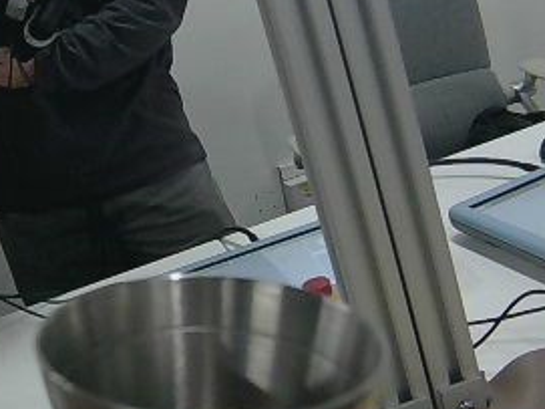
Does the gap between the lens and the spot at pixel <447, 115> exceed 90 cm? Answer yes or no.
Yes
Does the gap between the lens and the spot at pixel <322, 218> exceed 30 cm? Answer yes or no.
Yes
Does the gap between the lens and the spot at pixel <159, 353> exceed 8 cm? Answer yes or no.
Yes
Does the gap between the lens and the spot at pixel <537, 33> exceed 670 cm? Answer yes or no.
No
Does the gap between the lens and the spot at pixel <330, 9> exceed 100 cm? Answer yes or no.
No
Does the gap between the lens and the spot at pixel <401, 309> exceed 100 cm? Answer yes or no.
No
